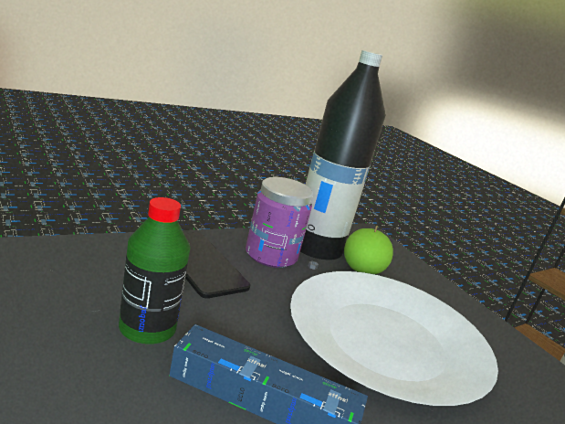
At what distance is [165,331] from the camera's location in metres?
0.526

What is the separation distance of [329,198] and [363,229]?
7.3 centimetres

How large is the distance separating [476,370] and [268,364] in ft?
0.869

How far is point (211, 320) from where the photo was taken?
22.99 inches

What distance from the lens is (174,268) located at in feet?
1.626

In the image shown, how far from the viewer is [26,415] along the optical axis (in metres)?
0.410

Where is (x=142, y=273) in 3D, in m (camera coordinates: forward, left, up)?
(0.489, 0.136, -0.060)

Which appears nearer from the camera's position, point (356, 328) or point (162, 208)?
point (162, 208)

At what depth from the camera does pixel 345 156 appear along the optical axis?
0.727 metres

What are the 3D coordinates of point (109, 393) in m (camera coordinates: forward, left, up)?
(0.451, 0.156, -0.164)

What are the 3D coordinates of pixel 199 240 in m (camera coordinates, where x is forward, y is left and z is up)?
(0.738, 0.122, -0.042)

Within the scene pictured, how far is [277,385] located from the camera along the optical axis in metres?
0.455

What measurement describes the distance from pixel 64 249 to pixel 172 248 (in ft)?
0.779

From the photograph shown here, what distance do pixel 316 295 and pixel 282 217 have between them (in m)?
0.117

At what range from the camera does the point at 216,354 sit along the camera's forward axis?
0.475 metres

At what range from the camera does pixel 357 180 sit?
748mm

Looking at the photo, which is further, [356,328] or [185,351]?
[356,328]

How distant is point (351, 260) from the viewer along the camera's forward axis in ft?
2.478

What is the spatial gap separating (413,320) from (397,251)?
221 mm

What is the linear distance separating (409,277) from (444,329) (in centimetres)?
14.9
